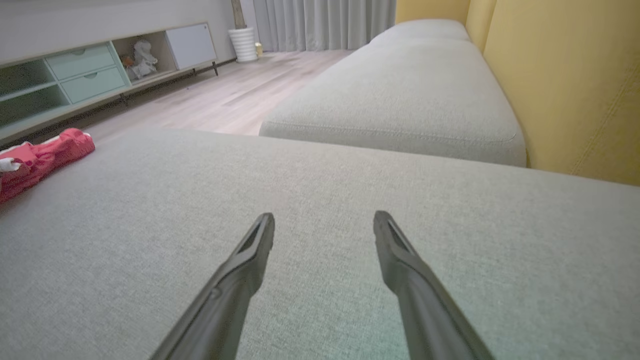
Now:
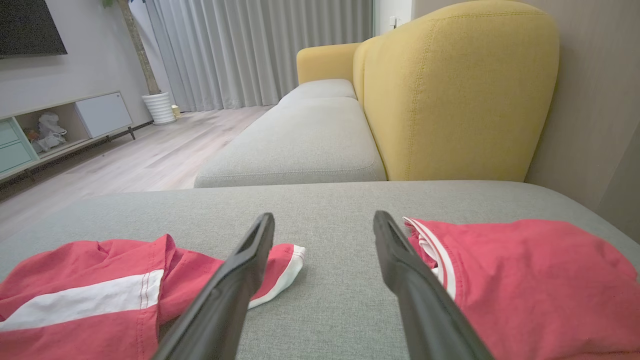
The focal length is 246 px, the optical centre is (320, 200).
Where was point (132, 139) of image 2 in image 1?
[215, 75]
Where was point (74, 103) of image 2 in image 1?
[164, 31]
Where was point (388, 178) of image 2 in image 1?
[530, 163]
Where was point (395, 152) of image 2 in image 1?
[565, 125]
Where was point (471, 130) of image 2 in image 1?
out of view
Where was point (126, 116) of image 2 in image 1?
[211, 50]
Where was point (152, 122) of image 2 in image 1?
[235, 59]
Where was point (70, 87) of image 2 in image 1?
[163, 15]
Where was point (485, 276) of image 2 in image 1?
out of view
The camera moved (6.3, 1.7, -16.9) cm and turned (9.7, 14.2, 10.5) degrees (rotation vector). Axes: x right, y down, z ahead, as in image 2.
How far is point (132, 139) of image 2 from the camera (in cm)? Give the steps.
Same point in image 1: (215, 75)
Lens distortion: small
Without the rotation = (215, 75) rotated by (-9.7, -14.2, -10.5) degrees = (123, 137)
Disparity in x = 123 − 132 = -9 px, too small to triangulate
Depth ≈ 263.8 cm
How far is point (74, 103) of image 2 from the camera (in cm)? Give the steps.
Same point in image 1: (164, 31)
Lens distortion: too large to triangulate
Depth ≈ 196.9 cm
